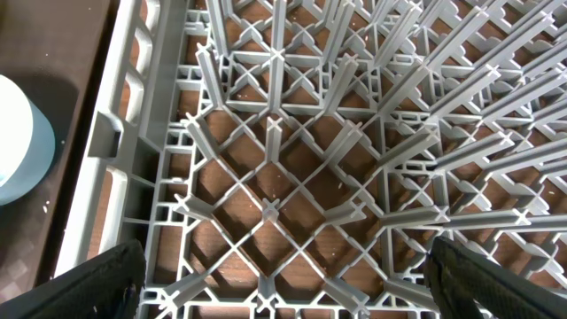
> In the approach direction, what's the distance between the fingertips and the rack pegs near [275, 133] in centimetres?
10.7
> Give me the in-plane correction for aiming the gripper at the rack pegs near [275, 133]. In centimetres, please. Positive means right and up.
(-0.4, 0.7)
